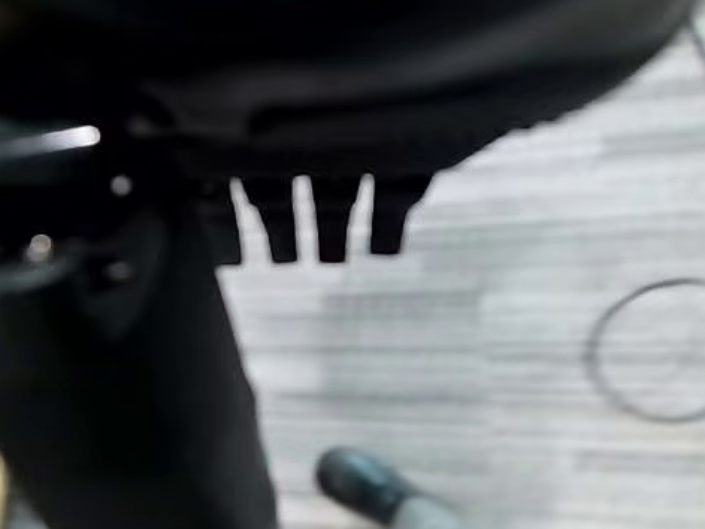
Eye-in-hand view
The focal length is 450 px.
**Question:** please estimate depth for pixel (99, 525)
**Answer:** 67 mm.

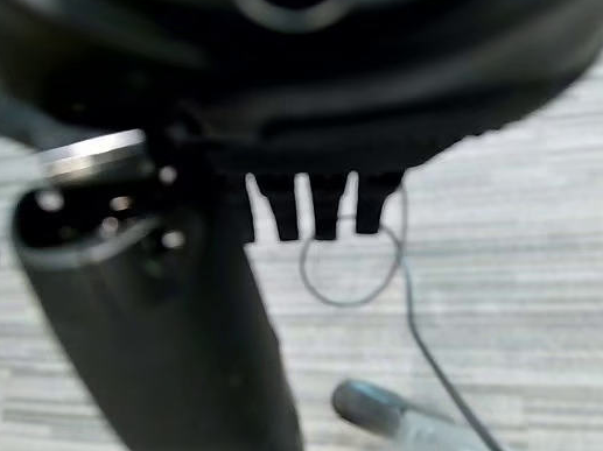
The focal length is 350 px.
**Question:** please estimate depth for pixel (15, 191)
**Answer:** 959 mm.

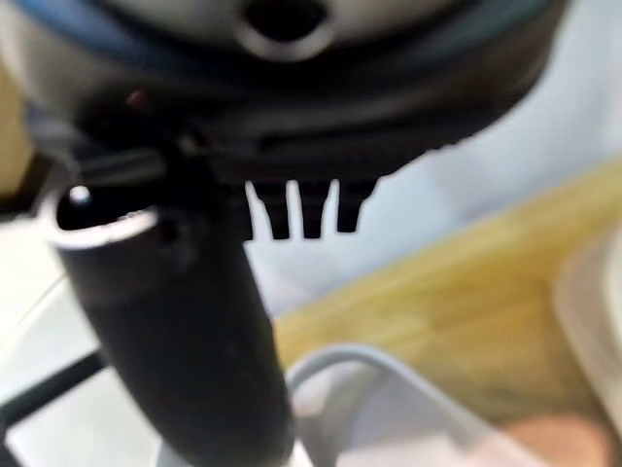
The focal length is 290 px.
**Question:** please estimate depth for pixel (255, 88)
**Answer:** 46 mm.

